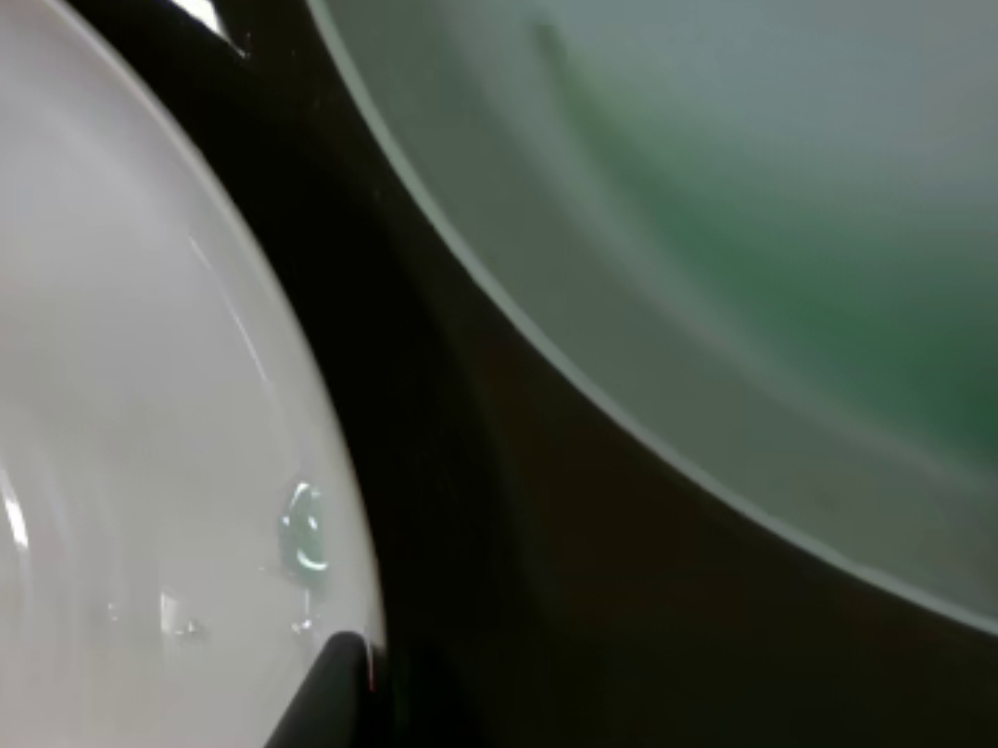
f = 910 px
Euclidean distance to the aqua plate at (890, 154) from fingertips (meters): 0.074
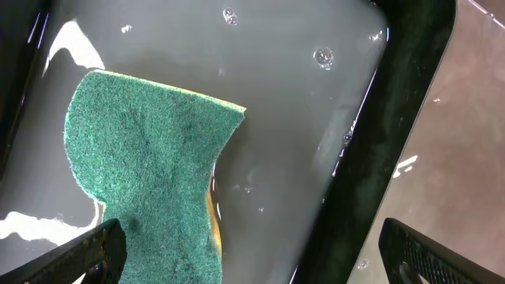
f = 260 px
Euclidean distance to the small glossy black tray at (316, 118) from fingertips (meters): 0.092
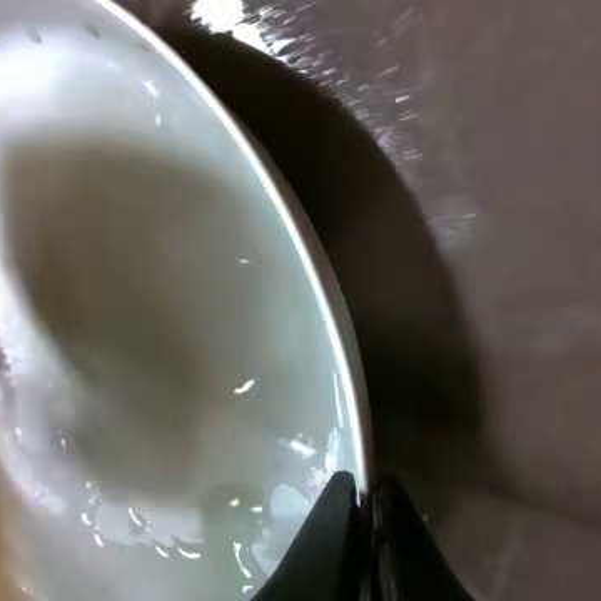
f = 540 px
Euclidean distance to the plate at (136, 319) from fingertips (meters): 0.071
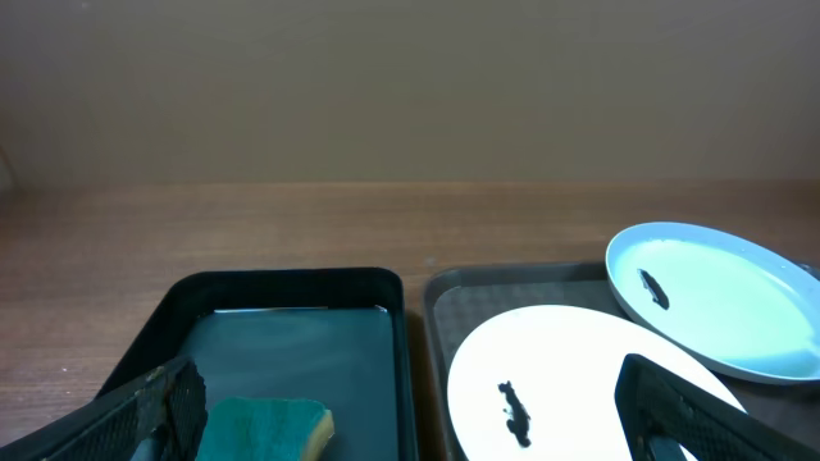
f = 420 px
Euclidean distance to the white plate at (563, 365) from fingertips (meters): 0.254
